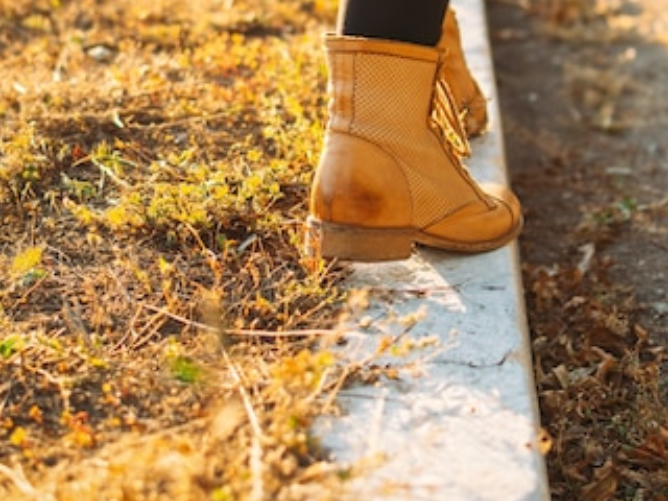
The Euclidean distance from the yellow ankle boot at pixel (397,161) to the spot at pixel (82,299) measures 0.23 m.
The Euclidean distance from the spot at pixel (324,476) to the spot at pixel (412,34) measures 0.34 m.
Looking through the camera, the yellow ankle boot at pixel (397,161) is about 1.37 m away.
The range from the camera to the spot at pixel (82,299) is 1.35 m.
From where the picture was taken, the spot at pixel (412,34) is about 1.37 m away.
The z-distance from the camera to the spot at pixel (362,142) is 1.36 m.
